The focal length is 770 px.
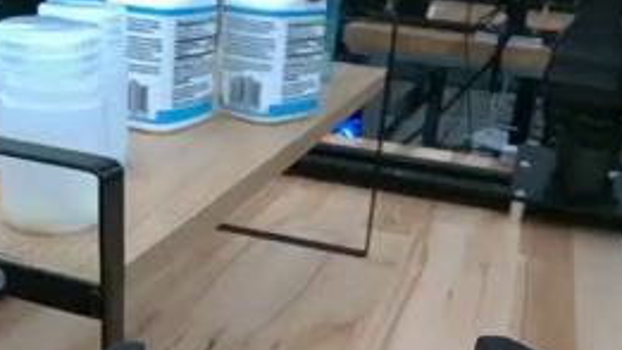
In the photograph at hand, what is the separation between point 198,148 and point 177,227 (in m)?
0.090

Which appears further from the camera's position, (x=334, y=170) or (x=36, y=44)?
(x=334, y=170)

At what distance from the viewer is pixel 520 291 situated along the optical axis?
581 mm

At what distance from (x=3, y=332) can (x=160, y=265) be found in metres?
0.261

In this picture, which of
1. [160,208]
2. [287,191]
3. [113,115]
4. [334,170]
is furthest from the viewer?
[334,170]

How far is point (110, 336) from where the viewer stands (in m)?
0.204

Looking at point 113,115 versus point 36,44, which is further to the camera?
point 113,115

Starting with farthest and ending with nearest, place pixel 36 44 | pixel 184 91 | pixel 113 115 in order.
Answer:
pixel 184 91
pixel 113 115
pixel 36 44

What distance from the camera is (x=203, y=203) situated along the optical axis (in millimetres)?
272

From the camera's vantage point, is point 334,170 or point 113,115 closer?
point 113,115

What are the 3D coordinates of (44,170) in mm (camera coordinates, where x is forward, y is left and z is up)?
(228, 81, 1)

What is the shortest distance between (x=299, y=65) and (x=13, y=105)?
0.642 ft

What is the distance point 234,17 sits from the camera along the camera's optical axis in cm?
37.4

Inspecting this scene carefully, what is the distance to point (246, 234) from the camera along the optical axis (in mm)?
632

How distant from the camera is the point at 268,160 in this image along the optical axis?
333mm

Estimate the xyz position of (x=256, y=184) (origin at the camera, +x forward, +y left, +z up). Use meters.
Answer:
(0.321, 0.024, -0.004)

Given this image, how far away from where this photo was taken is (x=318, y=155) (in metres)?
0.829

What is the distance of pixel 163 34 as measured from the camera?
1.114ft

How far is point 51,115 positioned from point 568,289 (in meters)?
0.469

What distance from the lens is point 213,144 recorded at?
0.346 m

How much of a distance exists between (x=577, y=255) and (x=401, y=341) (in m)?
0.240

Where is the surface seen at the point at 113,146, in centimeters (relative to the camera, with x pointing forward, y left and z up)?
(29.0, 7.6, 1.1)

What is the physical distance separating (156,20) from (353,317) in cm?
25.6
